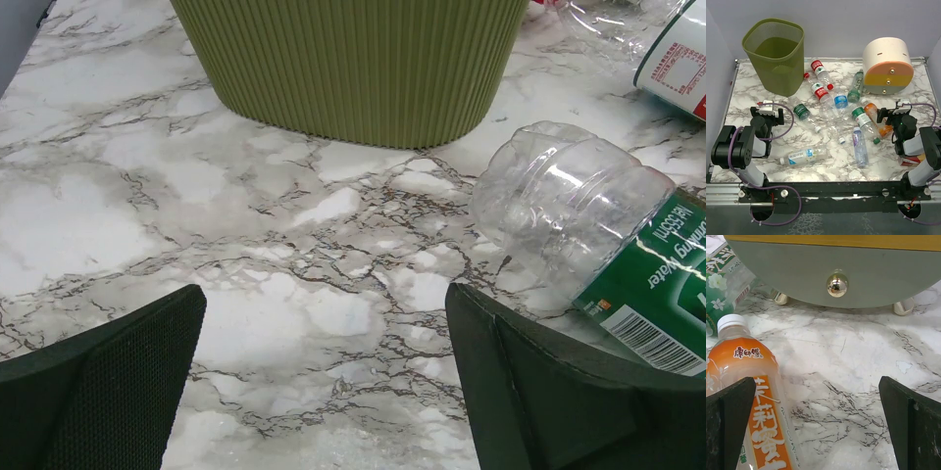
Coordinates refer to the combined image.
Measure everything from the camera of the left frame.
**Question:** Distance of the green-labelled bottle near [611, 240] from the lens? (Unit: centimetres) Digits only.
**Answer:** 15.7

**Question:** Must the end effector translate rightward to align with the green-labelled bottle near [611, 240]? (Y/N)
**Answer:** Y.

